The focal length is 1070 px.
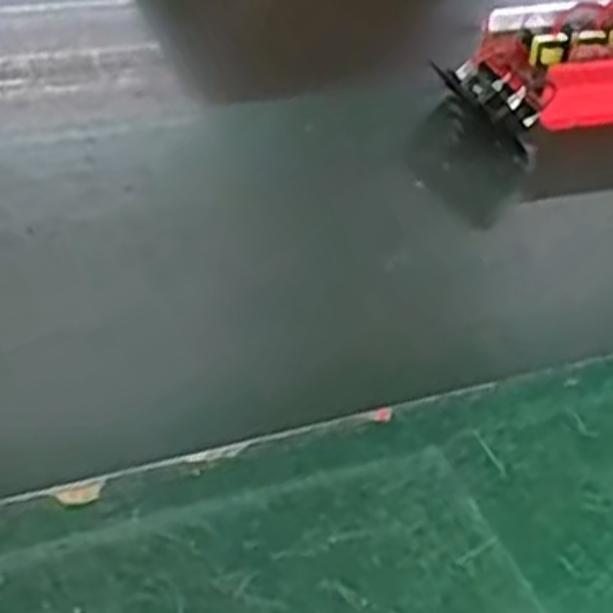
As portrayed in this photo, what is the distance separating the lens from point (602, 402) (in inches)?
26.47

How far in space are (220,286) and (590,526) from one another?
363 mm

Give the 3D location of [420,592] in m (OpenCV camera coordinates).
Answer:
(0.058, 0.146, 0.554)

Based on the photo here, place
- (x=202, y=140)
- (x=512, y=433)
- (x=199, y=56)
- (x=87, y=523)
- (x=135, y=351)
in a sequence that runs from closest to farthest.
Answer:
(x=87, y=523)
(x=512, y=433)
(x=135, y=351)
(x=202, y=140)
(x=199, y=56)

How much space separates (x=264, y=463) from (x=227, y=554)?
6.6 cm

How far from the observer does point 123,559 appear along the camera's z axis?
55.8cm

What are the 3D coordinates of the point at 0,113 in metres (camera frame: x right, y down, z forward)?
(-0.272, -0.172, 0.969)

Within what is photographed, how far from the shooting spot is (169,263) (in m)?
0.85

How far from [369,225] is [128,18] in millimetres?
391

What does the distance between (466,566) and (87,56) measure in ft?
2.17

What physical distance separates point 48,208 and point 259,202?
0.563 ft

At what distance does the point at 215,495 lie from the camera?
59.0cm

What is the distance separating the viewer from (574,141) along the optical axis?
3.130 feet

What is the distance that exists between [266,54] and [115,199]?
1.431 feet

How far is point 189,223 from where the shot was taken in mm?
869

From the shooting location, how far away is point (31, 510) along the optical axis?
58.3 centimetres

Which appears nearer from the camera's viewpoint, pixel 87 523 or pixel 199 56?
pixel 87 523

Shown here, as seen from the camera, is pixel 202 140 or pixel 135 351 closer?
pixel 135 351

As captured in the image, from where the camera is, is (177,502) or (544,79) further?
(544,79)

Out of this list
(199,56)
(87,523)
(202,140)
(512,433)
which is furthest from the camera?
(199,56)

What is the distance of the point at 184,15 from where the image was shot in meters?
1.16

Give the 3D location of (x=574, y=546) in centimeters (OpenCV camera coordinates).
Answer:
(14.5, 13.0, 58.2)

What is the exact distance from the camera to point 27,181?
35.63 inches
